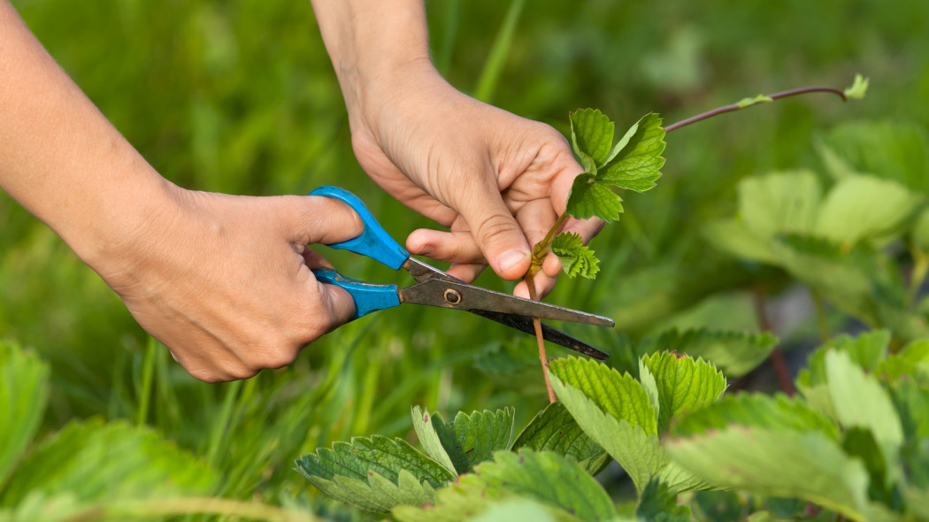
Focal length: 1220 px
Input: How far into the scene is the scissors at column 441, row 284, counting from the camera?
Output: 66.6cm
Input: Tell me by how much pixel column 922, row 172 is farther from the camera than pixel column 192, row 291.
Output: 21.5cm
Input: Say the depth of the metal scissor blade at column 493, row 301.
Output: 64.9cm
Input: distance from camera to the reddish stem at column 740, row 107?
Output: 56.3cm
Input: Along the viewing direction, how far away is the young plantlet at column 623, row 174?
Output: 53.3cm
